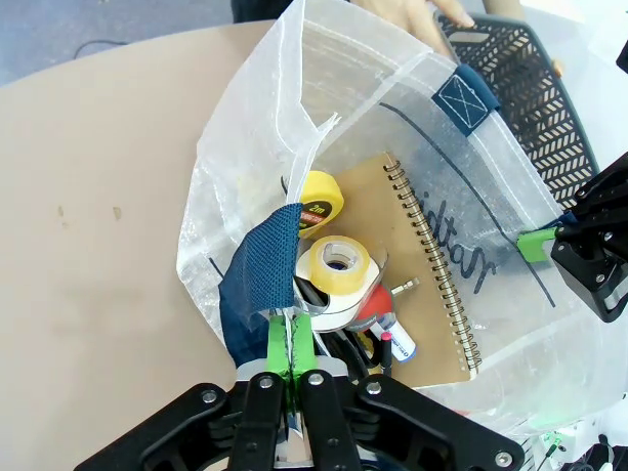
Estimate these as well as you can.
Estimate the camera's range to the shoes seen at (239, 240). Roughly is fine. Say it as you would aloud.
no shoes in view
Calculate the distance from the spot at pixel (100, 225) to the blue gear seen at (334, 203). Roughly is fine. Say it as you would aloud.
no blue gear in view
